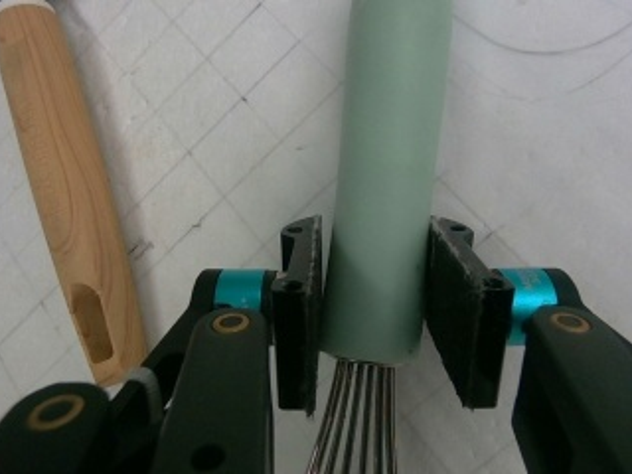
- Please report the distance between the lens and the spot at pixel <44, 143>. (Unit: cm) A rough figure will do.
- Roughly 13 cm
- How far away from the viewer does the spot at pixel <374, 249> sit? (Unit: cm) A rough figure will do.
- Roughly 9 cm
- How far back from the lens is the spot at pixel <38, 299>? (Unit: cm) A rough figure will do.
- Roughly 14 cm
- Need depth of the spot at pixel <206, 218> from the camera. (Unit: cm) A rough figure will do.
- Roughly 13 cm
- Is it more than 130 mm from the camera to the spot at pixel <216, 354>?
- Nope
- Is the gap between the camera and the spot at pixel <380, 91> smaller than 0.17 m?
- Yep
